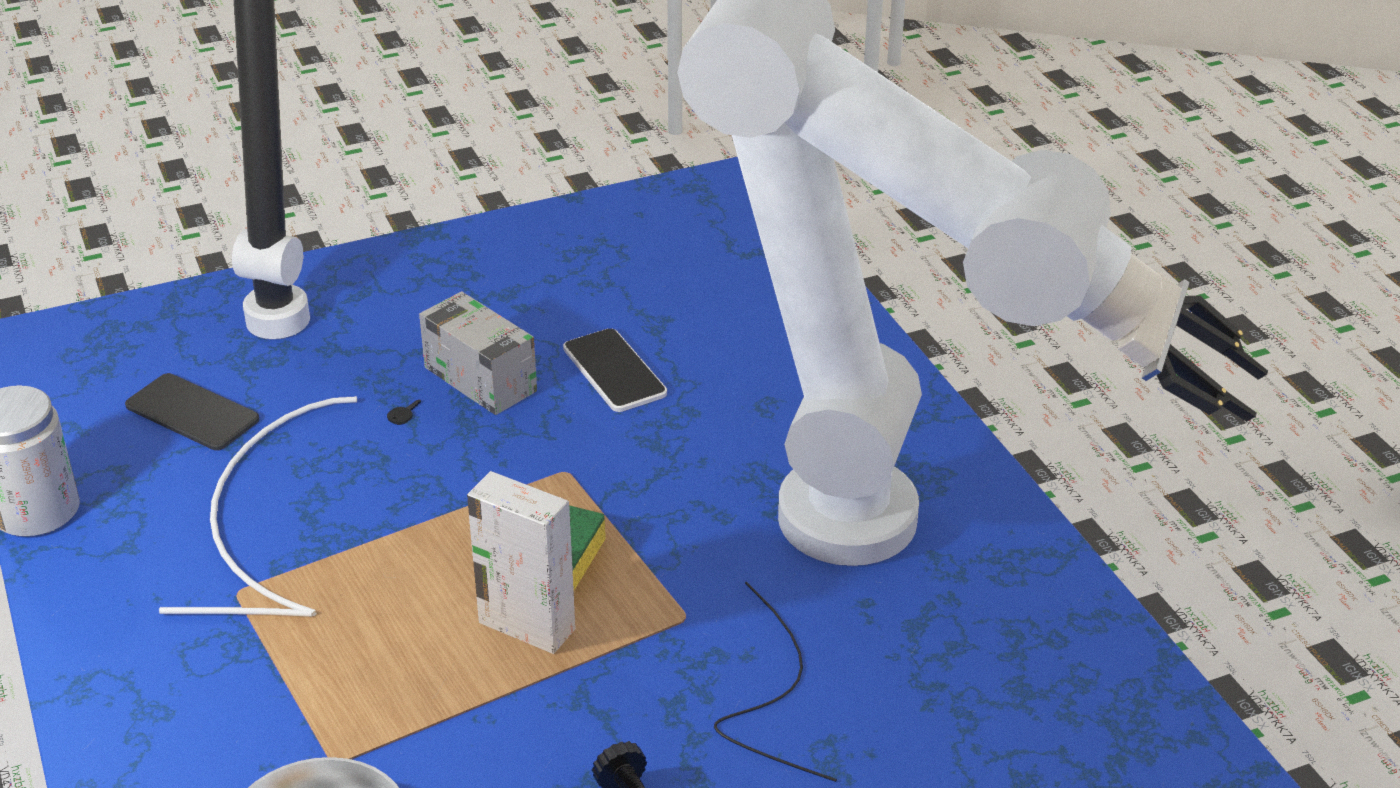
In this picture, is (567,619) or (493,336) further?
(493,336)

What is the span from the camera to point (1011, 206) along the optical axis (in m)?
1.65

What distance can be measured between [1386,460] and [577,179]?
1.55 m

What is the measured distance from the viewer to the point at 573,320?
7.479 feet

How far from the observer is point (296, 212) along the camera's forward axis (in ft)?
11.76

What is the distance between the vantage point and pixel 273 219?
217.5 centimetres

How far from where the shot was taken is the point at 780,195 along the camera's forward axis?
1738mm

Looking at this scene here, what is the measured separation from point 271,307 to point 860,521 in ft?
2.47

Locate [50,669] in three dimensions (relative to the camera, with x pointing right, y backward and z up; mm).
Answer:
(-616, -1831, -261)

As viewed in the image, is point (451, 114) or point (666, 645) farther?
point (451, 114)

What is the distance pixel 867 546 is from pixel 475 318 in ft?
1.73

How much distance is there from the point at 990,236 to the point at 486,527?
0.53 m

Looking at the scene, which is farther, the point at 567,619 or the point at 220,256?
the point at 220,256

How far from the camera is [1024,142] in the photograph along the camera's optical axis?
12.452ft

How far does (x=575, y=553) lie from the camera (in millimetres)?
1906

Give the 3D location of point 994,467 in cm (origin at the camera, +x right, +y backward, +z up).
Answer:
(31.6, -207.0, -7.9)

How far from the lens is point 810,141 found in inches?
67.04
